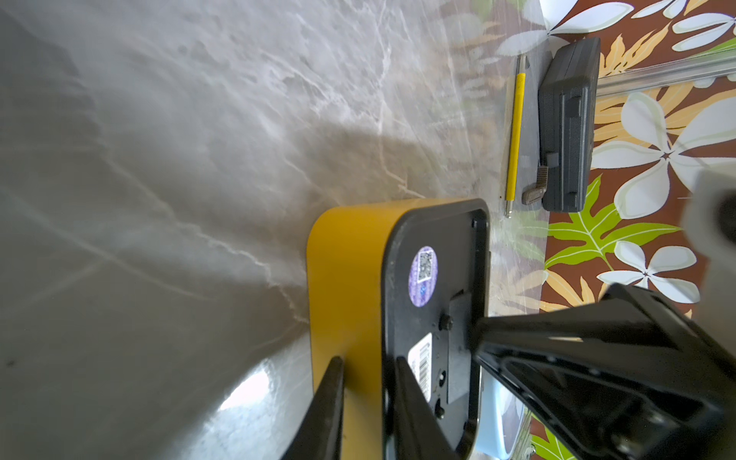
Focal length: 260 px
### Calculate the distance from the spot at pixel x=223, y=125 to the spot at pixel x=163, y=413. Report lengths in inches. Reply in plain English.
Straight line: 3.2 inches.

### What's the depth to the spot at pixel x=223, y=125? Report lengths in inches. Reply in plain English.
Roughly 3.1 inches.

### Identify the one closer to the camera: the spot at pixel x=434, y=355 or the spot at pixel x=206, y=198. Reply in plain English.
The spot at pixel x=206, y=198 is nearer.

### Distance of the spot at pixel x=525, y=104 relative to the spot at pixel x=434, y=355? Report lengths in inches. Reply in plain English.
Approximately 14.4 inches.

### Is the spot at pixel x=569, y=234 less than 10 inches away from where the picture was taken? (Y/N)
N

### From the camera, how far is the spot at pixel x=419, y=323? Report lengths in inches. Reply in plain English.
About 4.1 inches from the camera.

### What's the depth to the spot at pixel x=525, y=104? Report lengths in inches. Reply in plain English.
Approximately 13.8 inches.

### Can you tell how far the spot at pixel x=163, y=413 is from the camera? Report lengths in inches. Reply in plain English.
The camera is 2.9 inches from the spot at pixel x=163, y=413.

